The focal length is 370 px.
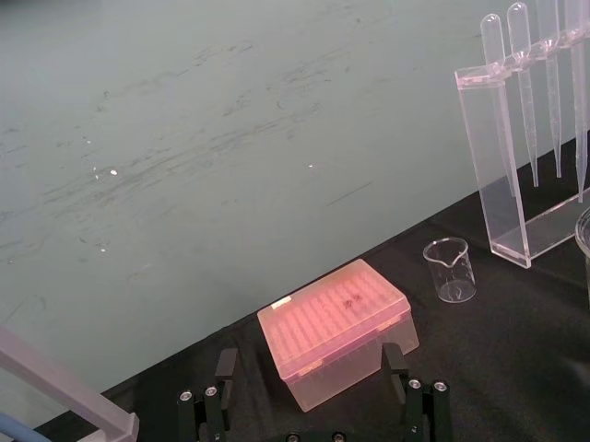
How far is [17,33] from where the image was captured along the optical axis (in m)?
0.491

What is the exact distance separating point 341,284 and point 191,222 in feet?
1.235

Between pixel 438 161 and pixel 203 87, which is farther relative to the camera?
pixel 438 161

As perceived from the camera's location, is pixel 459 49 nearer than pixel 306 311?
No

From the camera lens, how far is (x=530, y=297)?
0.297 metres

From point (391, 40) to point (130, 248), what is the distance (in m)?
0.581

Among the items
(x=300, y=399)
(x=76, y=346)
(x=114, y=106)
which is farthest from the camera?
(x=76, y=346)

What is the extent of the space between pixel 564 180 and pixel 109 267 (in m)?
0.667

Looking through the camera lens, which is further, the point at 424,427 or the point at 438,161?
the point at 438,161

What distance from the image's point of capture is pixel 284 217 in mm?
685

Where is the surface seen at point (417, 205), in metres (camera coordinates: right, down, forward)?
(0.249, -0.032, 0.765)

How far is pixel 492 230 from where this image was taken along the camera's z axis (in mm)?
347

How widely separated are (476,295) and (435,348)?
0.066 metres

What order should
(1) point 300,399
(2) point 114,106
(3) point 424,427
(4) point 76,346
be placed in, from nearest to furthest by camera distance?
(3) point 424,427 < (1) point 300,399 < (2) point 114,106 < (4) point 76,346

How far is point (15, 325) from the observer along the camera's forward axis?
60.3 cm

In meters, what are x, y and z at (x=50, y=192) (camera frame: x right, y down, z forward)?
(-0.380, -0.043, 0.556)

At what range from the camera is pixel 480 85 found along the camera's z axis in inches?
11.37

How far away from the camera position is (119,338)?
0.662 meters

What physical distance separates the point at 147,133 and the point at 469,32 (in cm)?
61.5

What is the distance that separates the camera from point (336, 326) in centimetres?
29.3

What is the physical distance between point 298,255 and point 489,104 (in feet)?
1.577

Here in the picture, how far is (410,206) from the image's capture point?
760 mm

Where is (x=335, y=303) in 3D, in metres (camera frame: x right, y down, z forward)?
(0.032, 0.072, 0.320)
